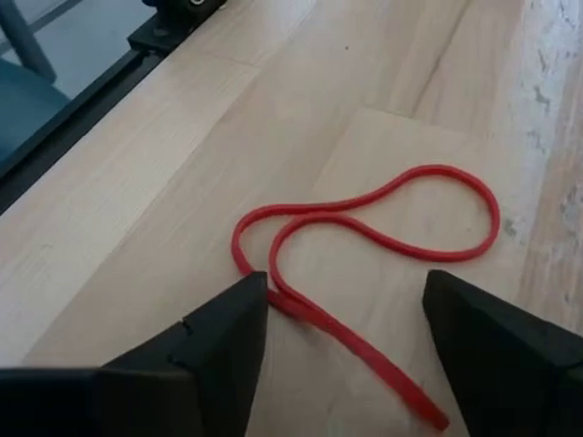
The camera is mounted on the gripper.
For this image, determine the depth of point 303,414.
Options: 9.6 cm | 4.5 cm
9.6 cm
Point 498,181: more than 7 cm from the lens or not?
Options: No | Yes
Yes
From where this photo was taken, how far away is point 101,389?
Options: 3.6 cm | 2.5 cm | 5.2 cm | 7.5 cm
3.6 cm
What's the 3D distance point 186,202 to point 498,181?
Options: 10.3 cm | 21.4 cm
10.3 cm
